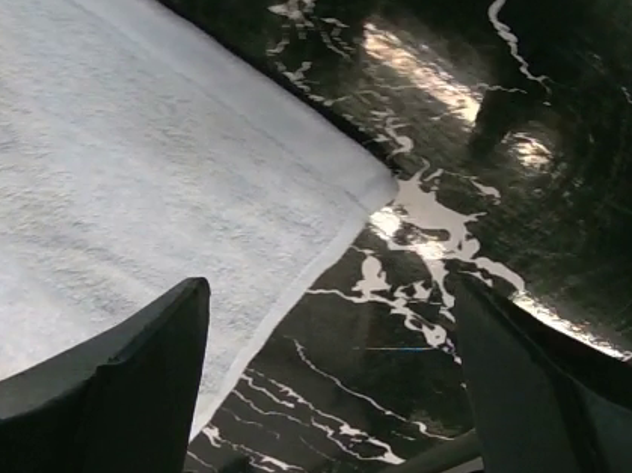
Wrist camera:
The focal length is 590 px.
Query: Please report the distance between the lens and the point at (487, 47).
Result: 5.3 inches
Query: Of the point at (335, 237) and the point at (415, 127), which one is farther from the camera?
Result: the point at (335, 237)
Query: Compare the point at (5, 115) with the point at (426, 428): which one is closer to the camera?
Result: the point at (5, 115)
